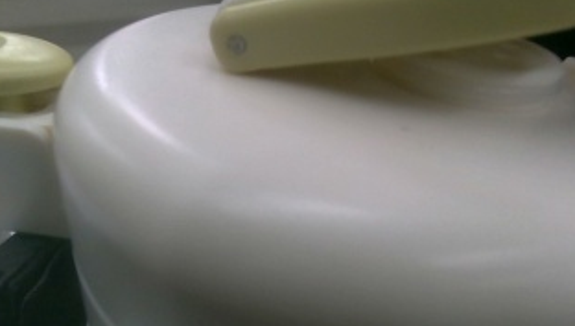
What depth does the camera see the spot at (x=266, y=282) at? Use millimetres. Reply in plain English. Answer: The spot at (x=266, y=282) lies at roughly 45 mm from the camera.
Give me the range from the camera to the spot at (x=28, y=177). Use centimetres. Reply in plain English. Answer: From where the picture was taken, the spot at (x=28, y=177) is about 6.3 cm away.
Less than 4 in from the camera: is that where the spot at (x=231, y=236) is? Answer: Yes
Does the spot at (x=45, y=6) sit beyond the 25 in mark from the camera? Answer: Yes
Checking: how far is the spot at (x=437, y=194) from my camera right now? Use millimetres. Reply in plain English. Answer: The camera sees the spot at (x=437, y=194) at a depth of 50 mm.
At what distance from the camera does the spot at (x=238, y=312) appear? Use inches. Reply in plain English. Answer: The spot at (x=238, y=312) appears at a camera distance of 1.8 in.
